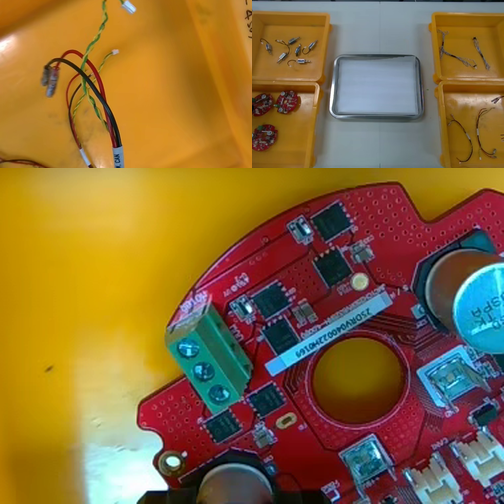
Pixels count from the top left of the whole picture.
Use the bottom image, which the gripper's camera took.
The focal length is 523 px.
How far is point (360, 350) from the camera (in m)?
0.11
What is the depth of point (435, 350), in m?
0.11
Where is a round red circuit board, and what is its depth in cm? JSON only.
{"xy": [315, 291], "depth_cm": 11.0}
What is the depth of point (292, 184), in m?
0.10
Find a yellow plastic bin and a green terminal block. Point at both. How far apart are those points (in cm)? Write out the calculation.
Yellow plastic bin: pixel (77, 285), depth ≈ 10.9 cm
Green terminal block: pixel (208, 342), depth ≈ 10.4 cm
Difference in the image plane ≈ 3.0 cm
Depth difference = 10.9 - 10.4 = 0.5 cm
Total distance = sqrt(difference in the image plane^2 + depth difference^2) = sqrt(3.0^2 + 0.5^2) = 3.0 cm
